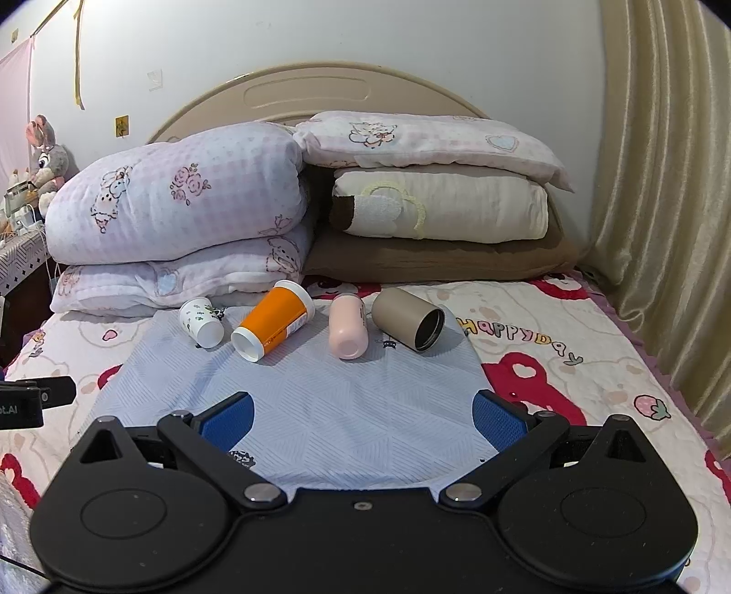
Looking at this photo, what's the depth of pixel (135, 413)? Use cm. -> 42.1
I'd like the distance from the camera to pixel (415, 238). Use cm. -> 72.9
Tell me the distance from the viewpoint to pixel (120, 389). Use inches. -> 18.1
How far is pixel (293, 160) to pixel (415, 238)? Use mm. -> 313
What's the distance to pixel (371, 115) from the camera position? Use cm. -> 75.6
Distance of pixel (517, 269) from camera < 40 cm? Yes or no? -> no
